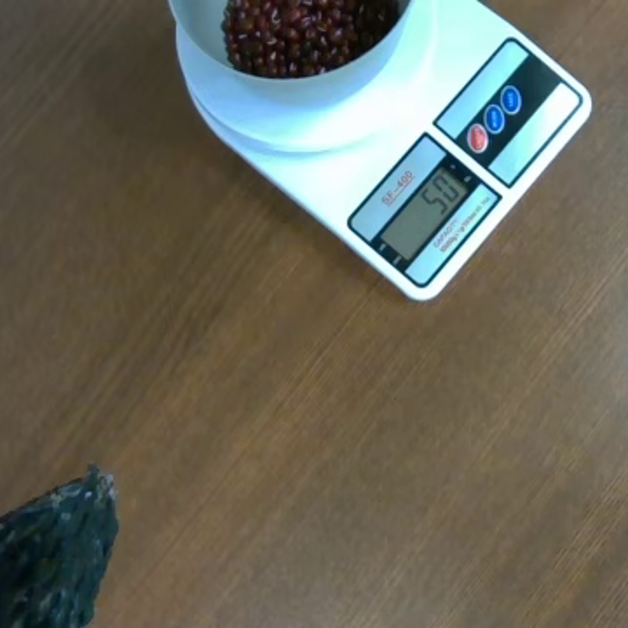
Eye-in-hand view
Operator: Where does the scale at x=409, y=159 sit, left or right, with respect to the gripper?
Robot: right
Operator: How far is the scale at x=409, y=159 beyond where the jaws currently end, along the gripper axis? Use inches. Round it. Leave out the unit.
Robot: 10
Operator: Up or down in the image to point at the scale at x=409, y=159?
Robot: up
